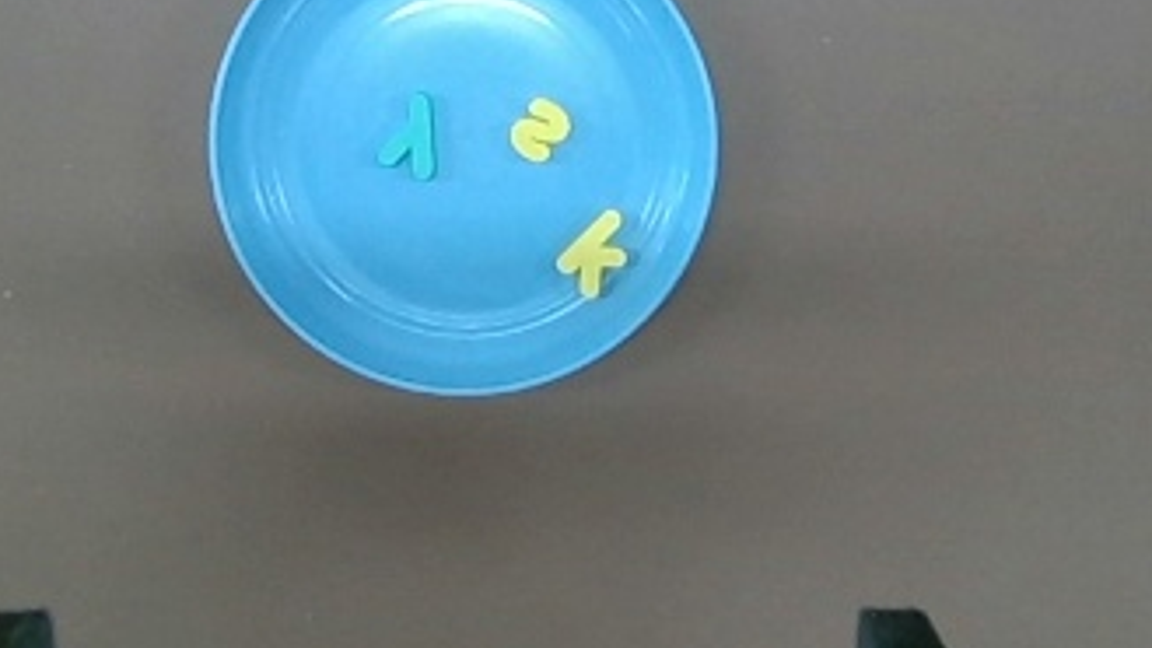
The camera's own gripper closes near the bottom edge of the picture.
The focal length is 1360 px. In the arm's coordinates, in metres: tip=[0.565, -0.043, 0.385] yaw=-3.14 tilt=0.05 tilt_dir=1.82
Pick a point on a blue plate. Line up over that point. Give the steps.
Blue plate: at (309, 271)
Going straight down, the gripper lands at: (510, 150)
Error right in the image ≈ -0.081 m
Error up in the image ≈ -0.047 m
Image right, in the arm's axes = (cos(yaw), sin(yaw)) = (cos(-3.14), sin(-3.14)) = (-1.000, -0.002)
Image up, in the arm's axes = (-sin(yaw), cos(yaw)) = (0.002, -1.000)
Move = error right × image right + error up × image up = -0.081 × (-1.000, -0.002) + (-0.047) × (0.002, -1.000) = (0.081, 0.047) m
Goal = tip + move = (0.565, -0.043) + (0.081, 0.047) = (0.646, 0.004) m
Length of the move = √(0.081² + 0.047²) = 0.094 m
Lined up before moving (within 0.02 m)? 0.094 ≥ 0.02, so no
